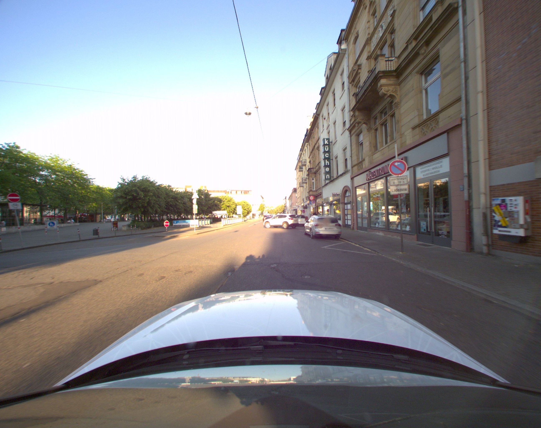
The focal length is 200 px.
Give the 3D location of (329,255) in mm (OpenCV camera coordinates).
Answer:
(1994, 1536, 7313)

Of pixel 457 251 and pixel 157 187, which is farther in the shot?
pixel 157 187

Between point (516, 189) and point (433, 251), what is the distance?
2.77m

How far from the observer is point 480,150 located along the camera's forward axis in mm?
6380

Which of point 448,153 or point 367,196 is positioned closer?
point 448,153

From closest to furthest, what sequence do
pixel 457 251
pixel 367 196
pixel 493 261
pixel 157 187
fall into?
pixel 493 261 → pixel 457 251 → pixel 367 196 → pixel 157 187

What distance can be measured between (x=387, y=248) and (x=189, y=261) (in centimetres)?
758

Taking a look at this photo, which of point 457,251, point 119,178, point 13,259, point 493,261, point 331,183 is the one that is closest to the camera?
point 493,261

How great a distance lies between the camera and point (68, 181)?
43590mm

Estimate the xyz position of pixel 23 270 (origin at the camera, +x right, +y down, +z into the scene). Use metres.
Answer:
(-8.14, 1.84, 6.57)

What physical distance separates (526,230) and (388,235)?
22.2 feet

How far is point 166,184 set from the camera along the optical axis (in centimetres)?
3802

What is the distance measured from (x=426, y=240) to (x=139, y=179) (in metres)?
34.7

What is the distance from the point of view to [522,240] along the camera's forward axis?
5.37 meters

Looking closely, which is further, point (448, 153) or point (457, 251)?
point (448, 153)

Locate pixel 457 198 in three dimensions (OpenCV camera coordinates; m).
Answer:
(6.65, -0.50, 7.35)

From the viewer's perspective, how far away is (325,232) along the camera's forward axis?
39.2 feet

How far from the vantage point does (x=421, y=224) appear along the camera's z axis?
9513mm

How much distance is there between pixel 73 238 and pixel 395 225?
26699 mm

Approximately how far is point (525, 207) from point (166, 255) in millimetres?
11220

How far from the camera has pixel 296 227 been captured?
23.8 m

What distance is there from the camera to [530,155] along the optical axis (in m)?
5.25

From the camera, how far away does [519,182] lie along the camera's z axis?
18.1 feet
